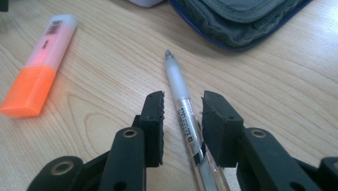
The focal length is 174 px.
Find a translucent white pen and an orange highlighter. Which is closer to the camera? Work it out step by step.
Translucent white pen: at (183, 105), depth ≈ 11.4 cm
Orange highlighter: at (39, 66), depth ≈ 13.6 cm
Compare the depths: 11.4 < 13.6
Closer to the camera: translucent white pen
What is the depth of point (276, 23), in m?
0.15
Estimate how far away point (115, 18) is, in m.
0.19
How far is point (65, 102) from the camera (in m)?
0.13
